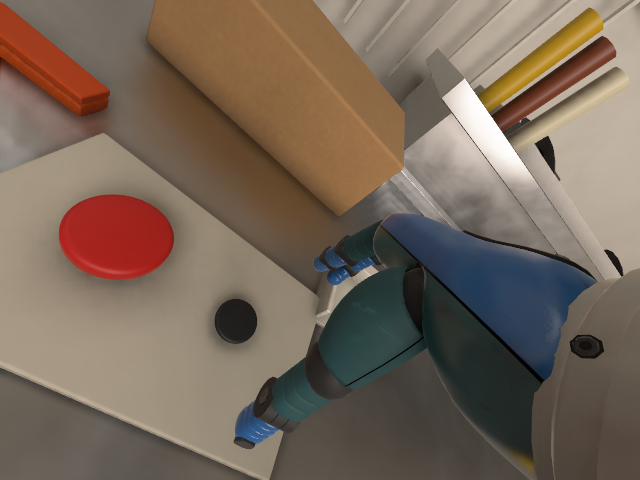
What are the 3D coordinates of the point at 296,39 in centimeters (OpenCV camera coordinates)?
(-2.7, -22.9, 29.4)

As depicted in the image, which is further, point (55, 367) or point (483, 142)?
point (483, 142)

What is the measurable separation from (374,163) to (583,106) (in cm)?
53.9

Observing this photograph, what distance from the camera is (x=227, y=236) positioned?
253 millimetres

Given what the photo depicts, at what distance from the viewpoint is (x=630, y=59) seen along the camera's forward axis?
3.111ft

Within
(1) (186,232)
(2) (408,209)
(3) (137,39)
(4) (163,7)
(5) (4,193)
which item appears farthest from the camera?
(2) (408,209)

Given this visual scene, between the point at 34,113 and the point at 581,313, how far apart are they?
0.334 m

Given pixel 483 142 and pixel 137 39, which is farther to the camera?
pixel 483 142

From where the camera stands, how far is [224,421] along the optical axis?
18.1cm

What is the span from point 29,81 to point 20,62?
1.3cm

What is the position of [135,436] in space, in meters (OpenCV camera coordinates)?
(-0.113, 0.120, 0.158)

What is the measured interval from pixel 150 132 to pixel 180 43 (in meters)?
0.133

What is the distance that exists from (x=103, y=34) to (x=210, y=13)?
120 millimetres

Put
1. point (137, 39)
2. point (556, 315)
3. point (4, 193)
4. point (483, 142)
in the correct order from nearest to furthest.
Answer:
point (556, 315)
point (4, 193)
point (137, 39)
point (483, 142)

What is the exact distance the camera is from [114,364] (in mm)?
157

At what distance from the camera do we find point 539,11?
92.8cm

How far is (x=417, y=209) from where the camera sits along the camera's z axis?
2.306 ft

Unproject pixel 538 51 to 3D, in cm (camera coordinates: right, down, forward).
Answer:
(43.0, -37.1, 50.8)

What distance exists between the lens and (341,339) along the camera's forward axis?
8.8 centimetres

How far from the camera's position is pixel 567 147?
1.168 m

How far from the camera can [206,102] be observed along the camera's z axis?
0.342 m

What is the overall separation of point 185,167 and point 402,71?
3.952 feet

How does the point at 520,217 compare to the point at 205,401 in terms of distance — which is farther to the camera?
the point at 520,217
